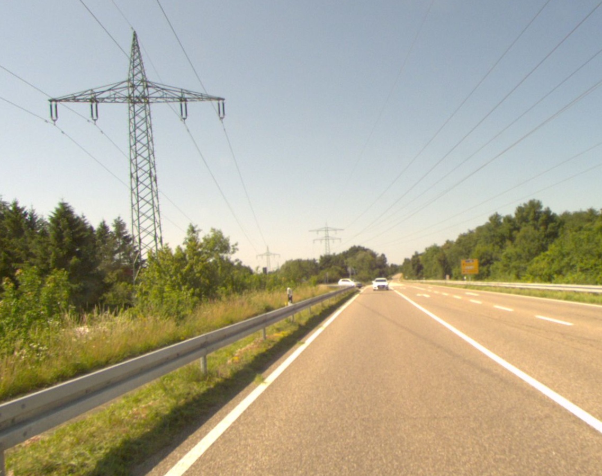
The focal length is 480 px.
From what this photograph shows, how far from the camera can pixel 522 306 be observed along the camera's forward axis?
72.7 ft

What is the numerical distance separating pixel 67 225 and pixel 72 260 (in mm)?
4020

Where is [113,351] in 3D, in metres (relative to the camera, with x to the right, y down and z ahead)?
(-4.21, 2.67, 11.72)

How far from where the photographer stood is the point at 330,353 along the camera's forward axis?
34.2ft

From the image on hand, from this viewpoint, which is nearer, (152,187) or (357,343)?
(357,343)

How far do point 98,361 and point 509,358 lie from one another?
339 inches

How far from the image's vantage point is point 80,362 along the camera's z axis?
33.6 feet

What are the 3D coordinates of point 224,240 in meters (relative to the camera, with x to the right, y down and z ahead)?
(-6.22, 0.34, 43.55)

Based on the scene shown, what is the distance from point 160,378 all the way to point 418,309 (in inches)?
742

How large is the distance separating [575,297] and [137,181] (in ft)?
125

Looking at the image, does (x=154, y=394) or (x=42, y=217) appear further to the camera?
(x=42, y=217)

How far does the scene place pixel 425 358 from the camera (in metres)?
9.37

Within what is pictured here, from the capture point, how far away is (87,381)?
10042 mm

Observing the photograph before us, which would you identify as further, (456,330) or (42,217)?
(42,217)

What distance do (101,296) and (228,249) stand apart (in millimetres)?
20304

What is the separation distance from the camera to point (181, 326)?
56.4ft

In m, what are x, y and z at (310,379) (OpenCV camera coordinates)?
(0.20, 2.32, 7.77)

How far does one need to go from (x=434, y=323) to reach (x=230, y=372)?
10.0 meters

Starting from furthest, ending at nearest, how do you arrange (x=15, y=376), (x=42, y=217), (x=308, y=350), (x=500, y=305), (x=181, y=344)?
1. (x=42, y=217)
2. (x=500, y=305)
3. (x=181, y=344)
4. (x=308, y=350)
5. (x=15, y=376)

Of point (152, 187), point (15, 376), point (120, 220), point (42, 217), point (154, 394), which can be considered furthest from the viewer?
point (120, 220)

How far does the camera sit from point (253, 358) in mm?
9824

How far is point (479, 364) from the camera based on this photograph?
8.39 metres

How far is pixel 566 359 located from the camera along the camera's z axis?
844 centimetres
